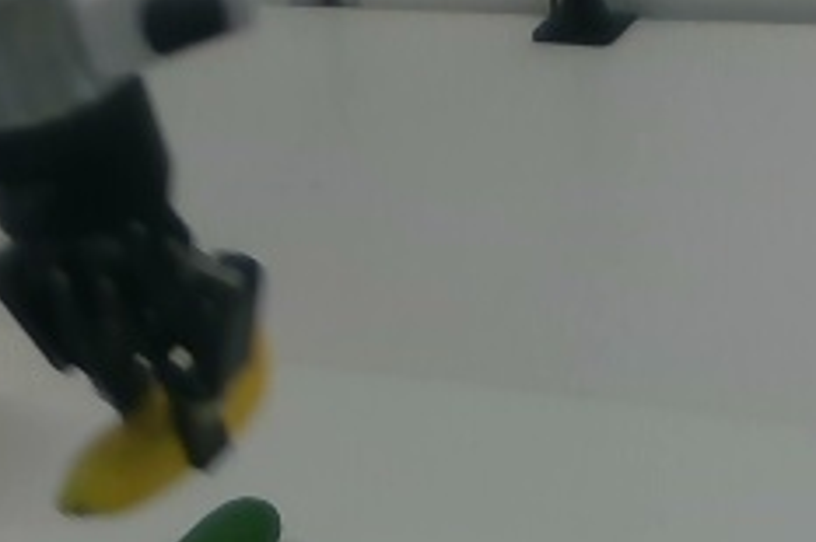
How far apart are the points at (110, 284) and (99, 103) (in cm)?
7.4
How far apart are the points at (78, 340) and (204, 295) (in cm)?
8.0
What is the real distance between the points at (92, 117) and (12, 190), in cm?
4.2
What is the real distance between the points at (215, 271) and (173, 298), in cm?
3.3
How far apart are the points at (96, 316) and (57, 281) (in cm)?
2.5
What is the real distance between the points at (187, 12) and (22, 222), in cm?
10.4
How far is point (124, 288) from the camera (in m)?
0.837
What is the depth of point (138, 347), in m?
0.855
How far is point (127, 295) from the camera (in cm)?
83.8
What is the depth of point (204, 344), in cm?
83.6
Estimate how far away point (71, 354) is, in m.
0.897
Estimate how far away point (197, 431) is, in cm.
88.6
